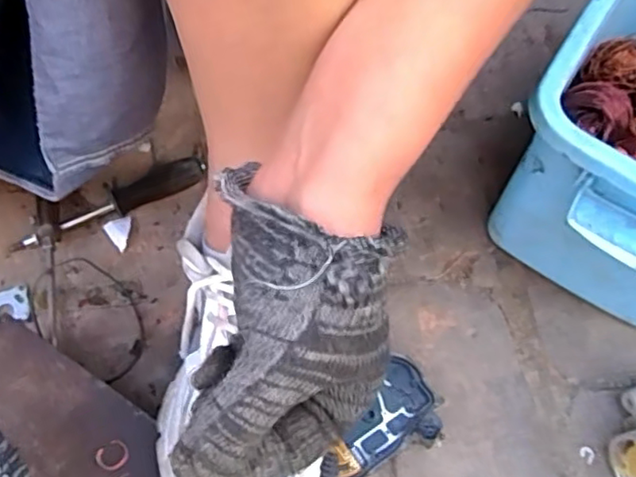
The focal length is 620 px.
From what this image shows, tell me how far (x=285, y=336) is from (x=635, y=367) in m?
0.36

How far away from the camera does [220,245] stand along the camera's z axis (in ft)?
1.26

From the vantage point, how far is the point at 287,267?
0.721 ft

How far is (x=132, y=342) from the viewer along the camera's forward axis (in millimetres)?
470

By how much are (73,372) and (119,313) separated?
94 millimetres

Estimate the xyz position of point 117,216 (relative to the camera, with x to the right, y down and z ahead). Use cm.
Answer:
(-17.6, -1.9, 52.4)

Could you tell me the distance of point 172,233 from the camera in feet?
1.69

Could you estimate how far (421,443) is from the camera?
0.43 meters

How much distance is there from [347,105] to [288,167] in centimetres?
3.2

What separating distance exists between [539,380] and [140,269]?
12.49 inches

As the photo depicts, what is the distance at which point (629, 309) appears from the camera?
0.48 m

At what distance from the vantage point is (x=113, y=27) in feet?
0.99

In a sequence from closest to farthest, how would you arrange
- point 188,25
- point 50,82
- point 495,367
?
1. point 188,25
2. point 50,82
3. point 495,367

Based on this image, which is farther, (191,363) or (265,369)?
(191,363)

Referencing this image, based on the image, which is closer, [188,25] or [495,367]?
[188,25]

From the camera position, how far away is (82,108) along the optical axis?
0.34 meters

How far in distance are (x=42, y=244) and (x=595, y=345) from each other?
1.422ft

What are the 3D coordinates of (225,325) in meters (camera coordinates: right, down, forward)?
(-0.058, 0.053, 0.369)

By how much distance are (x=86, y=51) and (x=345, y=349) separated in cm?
20.0

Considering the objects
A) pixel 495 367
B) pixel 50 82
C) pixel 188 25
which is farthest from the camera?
pixel 495 367

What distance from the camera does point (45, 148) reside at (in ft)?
1.20

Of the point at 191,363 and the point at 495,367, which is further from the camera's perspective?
the point at 495,367

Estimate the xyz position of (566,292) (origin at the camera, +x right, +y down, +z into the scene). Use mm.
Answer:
(189, 42, 504)
